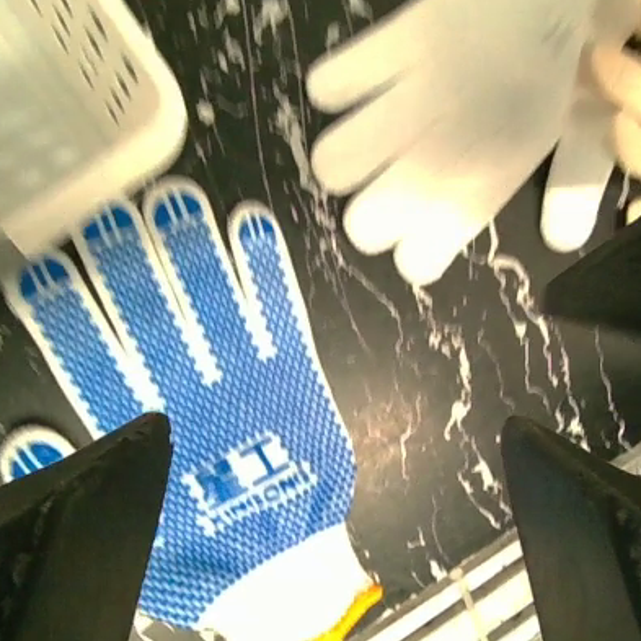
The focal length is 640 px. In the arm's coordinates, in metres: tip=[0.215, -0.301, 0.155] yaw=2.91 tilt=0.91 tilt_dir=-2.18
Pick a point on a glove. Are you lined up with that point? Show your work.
Glove: at (457, 87)
Spot straight below the gripper: (202, 378)
Gap right in the picture ≈ 0.125 m
Gap up in the picture ≈ 0.138 m
Picture right, in the arm's axes = (cos(yaw), sin(yaw)) = (cos(2.91), sin(2.91)) = (-0.973, 0.230)
Picture up, in the arm's axes = (-sin(yaw), cos(yaw)) = (-0.230, -0.973)
Move = gap right · picture right + gap up · picture up = 0.125 · (-0.973, 0.230) + 0.138 · (-0.230, -0.973) = (-0.153, -0.106) m
New position = tip + move = (0.215, -0.301) + (-0.153, -0.106) = (0.062, -0.407) m
Length of the move = √((-0.153)² + (-0.106)²) = 0.186 m
Lined up (within 0.02 m)? 0.186 ≥ 0.02, so no
